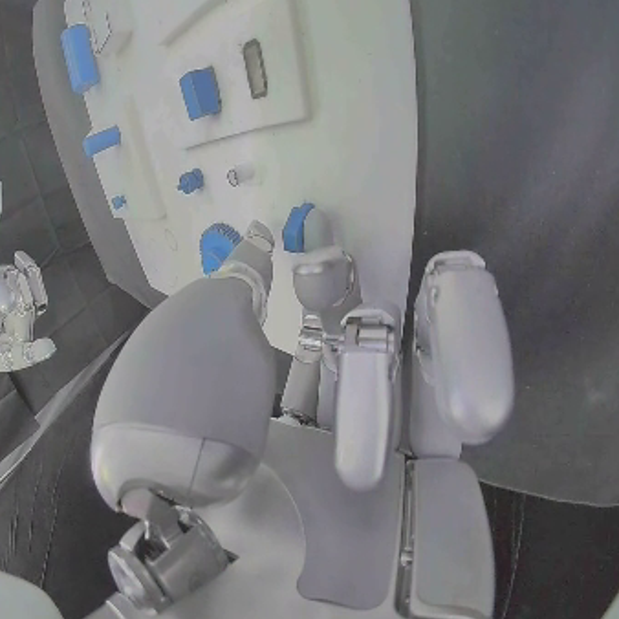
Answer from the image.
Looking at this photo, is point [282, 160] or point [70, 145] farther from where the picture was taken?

point [70, 145]

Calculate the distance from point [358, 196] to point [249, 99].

approximately 7.2 centimetres

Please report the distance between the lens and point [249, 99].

approximately 11.1 centimetres

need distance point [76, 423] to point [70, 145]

approximately 92.2 centimetres

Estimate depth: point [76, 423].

approximately 70.3 centimetres

